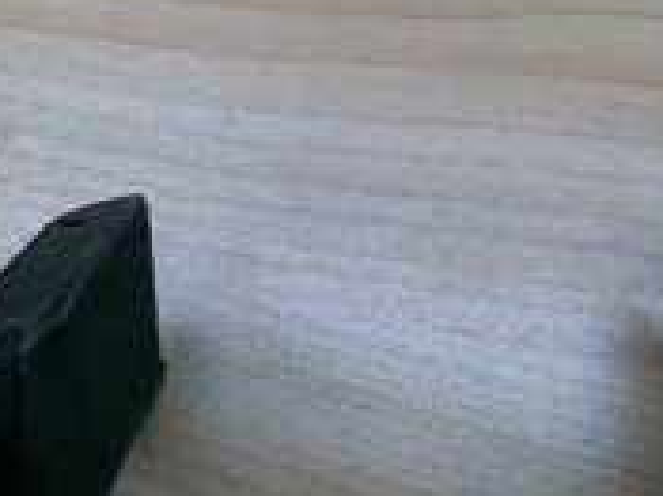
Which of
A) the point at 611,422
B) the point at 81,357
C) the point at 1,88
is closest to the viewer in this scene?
the point at 81,357

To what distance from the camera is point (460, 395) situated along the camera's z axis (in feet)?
0.340

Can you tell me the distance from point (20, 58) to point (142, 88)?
0.021 metres

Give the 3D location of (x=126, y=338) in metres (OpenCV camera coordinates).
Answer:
(-0.020, 0.009, 0.081)

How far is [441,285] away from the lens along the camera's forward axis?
0.111 metres

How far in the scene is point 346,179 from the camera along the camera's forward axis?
0.389ft

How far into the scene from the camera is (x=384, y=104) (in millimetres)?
124

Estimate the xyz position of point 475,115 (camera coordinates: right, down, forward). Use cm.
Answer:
(2.2, -2.0, 12.3)

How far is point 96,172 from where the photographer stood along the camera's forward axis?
12.0 centimetres

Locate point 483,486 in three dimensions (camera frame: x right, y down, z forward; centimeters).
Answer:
(1.8, 2.8, 9.9)

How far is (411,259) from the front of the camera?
0.112m

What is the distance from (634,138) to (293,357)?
6.0 cm

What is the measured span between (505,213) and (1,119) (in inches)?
2.99

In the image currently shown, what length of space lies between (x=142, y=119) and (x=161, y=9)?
2.2 cm

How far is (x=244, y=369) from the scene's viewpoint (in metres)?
0.106

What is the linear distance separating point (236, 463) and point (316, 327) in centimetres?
2.0

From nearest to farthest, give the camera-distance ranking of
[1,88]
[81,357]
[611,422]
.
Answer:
[81,357] < [611,422] < [1,88]

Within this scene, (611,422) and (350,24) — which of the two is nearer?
(611,422)

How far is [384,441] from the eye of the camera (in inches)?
3.99

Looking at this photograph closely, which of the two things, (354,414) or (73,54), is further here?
(73,54)

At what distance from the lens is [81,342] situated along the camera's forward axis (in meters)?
0.070

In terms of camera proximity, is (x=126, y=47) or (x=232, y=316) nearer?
(x=232, y=316)

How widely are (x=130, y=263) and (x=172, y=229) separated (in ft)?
0.111
